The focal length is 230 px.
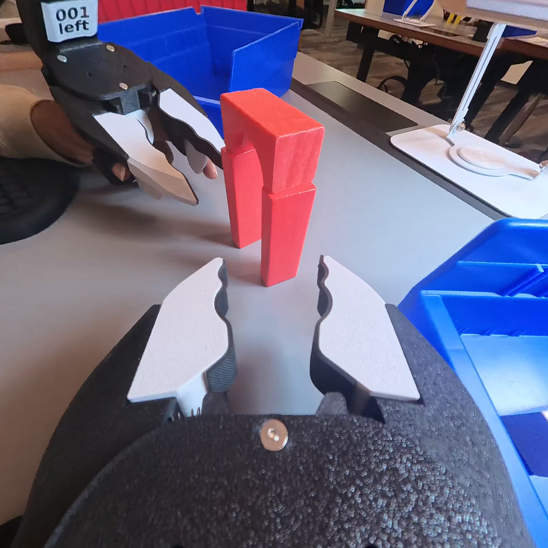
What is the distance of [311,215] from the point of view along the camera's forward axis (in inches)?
10.20

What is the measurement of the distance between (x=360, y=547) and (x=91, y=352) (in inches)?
7.44

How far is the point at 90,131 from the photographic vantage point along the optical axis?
16.9 centimetres

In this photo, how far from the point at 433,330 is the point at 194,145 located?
238 mm

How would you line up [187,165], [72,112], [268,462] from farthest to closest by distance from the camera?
[187,165] → [72,112] → [268,462]

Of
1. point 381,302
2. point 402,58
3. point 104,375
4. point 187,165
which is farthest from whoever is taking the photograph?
point 402,58

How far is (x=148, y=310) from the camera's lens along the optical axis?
89mm

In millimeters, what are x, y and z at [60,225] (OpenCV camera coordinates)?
(-214, -49, 230)

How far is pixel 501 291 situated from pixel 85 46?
0.35 metres

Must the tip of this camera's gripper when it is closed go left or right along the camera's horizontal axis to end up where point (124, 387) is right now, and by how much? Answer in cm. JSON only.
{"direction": "left", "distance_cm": 4.0}

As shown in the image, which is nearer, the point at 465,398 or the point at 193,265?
the point at 465,398

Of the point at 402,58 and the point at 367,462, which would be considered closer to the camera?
the point at 367,462

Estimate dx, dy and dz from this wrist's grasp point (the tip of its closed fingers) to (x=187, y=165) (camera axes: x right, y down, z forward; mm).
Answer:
(-115, -136, 160)

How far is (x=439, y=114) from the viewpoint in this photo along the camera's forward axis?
5.417 feet

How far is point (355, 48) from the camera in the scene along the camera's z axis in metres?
3.93

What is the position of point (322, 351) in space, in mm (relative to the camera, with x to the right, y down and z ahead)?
(15, 24, 72)

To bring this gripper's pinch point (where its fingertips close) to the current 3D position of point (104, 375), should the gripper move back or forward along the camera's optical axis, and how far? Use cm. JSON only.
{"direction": "back", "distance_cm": 7.9}

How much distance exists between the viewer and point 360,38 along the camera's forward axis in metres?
1.67

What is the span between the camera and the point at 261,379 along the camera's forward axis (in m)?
0.16

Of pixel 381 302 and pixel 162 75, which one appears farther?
pixel 162 75

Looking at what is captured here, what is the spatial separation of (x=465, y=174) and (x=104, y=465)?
1.452 ft

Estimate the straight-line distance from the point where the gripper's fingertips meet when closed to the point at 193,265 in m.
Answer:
0.10

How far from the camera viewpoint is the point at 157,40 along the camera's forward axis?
1.267ft

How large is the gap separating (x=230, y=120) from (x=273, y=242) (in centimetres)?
7.6

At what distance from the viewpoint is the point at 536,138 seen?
2.15 m

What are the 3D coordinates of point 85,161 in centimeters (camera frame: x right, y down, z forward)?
(-19.9, -11.9, 24.3)

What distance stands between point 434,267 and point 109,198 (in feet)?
1.15
